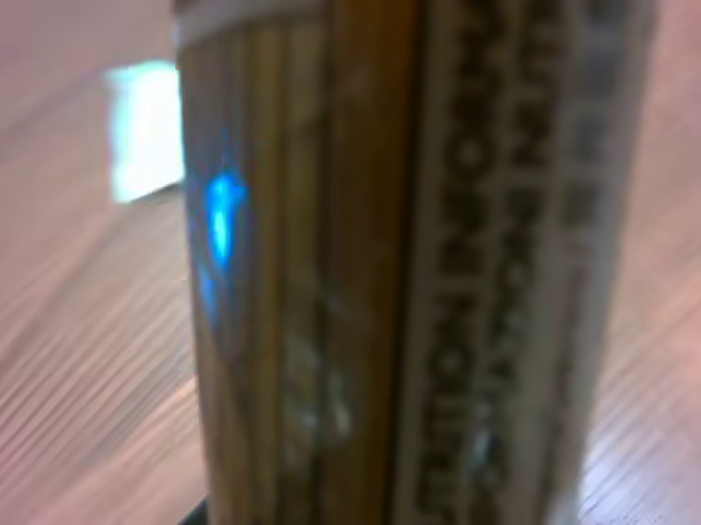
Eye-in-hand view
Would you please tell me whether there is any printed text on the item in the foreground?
Yes, there is.
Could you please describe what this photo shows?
A blurry close-up shows a tall packaged item with brown and tan stripes and a pale panel of dark printed text running along its length. Behind it is a light, pinkish-brown surface with a wood-like grain. A bright whitish patch is visible to the left, and there is a vivid blue glint on the package.
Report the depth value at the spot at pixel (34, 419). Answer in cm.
33.3 cm
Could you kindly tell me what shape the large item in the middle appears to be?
Tall and roughly cylindrical
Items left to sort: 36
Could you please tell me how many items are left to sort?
There are 36 items left to sort.
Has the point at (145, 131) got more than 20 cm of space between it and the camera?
Yes
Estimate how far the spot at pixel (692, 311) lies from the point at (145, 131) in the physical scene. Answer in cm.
39.8 cm
